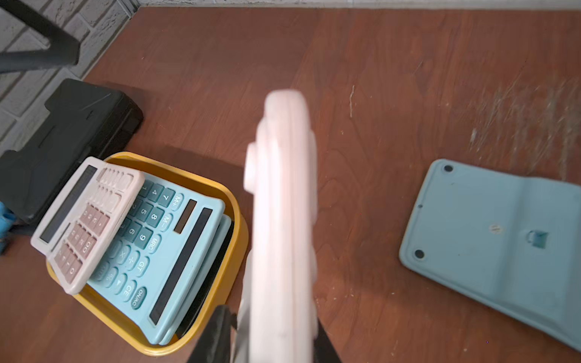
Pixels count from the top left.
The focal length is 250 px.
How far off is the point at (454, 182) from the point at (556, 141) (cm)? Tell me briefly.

approx 11.7 cm

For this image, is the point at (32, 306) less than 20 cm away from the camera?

no

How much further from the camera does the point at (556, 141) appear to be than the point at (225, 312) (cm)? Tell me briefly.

About 21.6 cm.

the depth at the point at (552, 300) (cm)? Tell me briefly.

21.6 cm from the camera.

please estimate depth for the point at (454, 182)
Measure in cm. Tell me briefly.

28.2 cm or so.

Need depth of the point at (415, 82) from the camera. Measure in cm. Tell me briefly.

Roughly 35.9 cm.

